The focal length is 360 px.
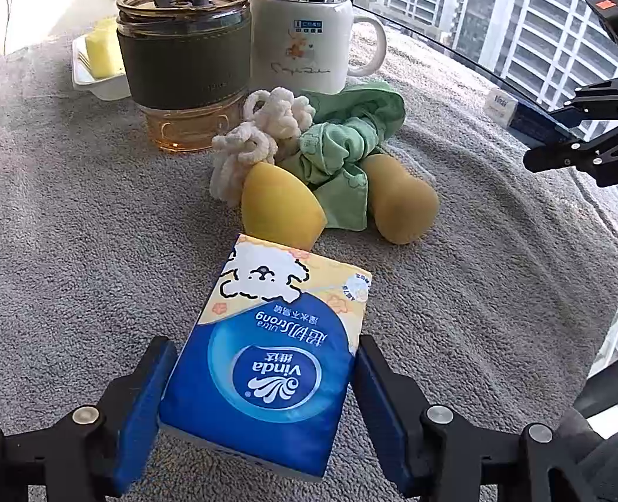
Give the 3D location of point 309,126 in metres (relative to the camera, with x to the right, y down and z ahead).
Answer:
(0.001, -0.069, 0.195)

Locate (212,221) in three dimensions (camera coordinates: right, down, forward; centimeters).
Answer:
(-5.6, -1.7, 20.8)

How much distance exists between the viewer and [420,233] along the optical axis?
0.202 m

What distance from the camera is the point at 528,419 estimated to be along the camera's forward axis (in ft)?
0.498

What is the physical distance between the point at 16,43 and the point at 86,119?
48.9 centimetres

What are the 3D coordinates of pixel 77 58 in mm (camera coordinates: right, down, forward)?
(-237, -207, 286)

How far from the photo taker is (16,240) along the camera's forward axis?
0.588 ft

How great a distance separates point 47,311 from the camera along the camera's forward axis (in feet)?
0.514

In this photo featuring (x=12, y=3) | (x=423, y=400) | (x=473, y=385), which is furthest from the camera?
(x=12, y=3)

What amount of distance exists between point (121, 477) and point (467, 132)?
34.9 centimetres

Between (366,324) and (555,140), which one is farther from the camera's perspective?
(555,140)

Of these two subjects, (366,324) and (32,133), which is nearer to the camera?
(366,324)

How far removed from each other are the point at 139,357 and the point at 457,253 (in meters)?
0.189

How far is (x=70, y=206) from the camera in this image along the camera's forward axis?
201 millimetres

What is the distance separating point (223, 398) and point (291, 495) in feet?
0.230

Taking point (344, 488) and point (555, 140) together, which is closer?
point (344, 488)

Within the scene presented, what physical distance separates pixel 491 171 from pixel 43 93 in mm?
455

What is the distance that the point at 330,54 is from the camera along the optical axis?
249 mm

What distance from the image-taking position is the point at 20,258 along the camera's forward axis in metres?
0.172

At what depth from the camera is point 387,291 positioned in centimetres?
19.2

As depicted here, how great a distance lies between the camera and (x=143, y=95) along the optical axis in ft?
0.657

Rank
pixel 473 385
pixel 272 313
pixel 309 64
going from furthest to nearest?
1. pixel 309 64
2. pixel 473 385
3. pixel 272 313

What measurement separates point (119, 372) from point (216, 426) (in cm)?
8.7
